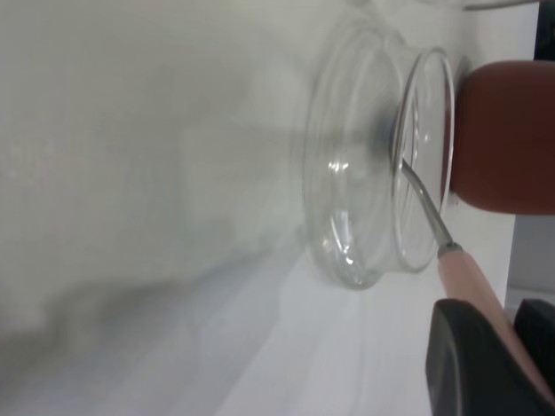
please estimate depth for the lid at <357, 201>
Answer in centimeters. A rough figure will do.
Depth: 20 centimeters.

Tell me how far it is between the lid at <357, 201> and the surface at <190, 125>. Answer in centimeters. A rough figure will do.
approx 10 centimeters

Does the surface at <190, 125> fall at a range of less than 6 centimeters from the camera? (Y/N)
N

